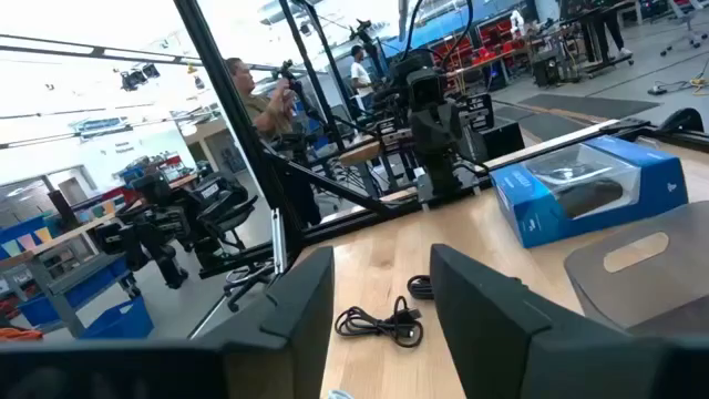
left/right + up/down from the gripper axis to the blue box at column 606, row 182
0.300 m to the right, 0.077 m down
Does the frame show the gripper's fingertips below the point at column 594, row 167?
yep
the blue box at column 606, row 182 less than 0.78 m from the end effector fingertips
yep
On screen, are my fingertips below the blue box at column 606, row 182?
yep
